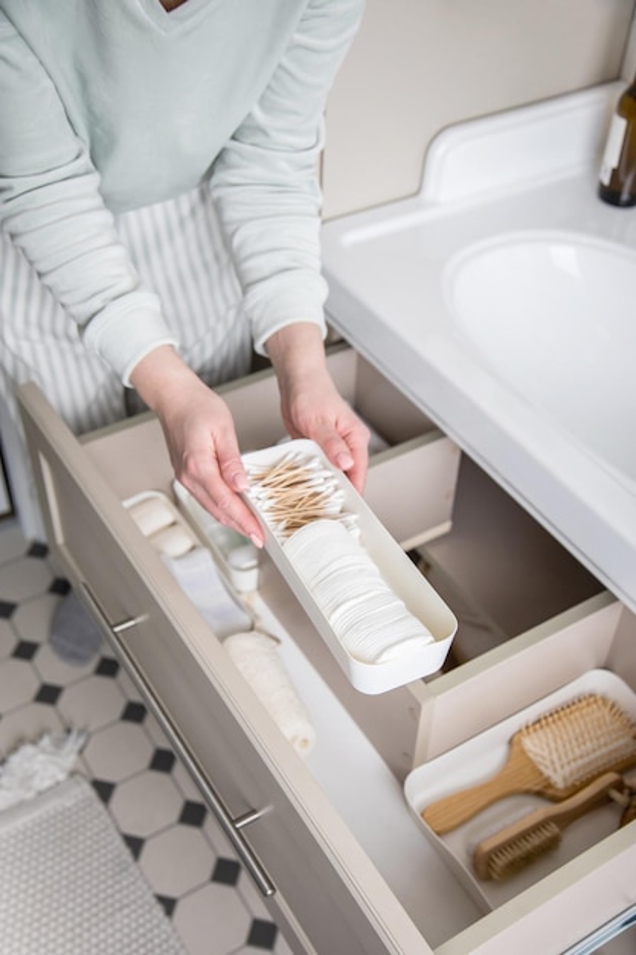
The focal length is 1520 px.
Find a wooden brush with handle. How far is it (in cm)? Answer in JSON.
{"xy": [540, 830], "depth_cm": 129.8}
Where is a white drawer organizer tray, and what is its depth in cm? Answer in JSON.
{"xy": [383, 563], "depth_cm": 124.6}
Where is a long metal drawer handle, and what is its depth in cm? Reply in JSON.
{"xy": [188, 757], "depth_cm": 143.6}
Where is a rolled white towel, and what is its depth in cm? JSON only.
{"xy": [272, 685], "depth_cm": 137.5}
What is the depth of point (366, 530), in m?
1.254
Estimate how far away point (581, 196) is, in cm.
167.8
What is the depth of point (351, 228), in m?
1.603
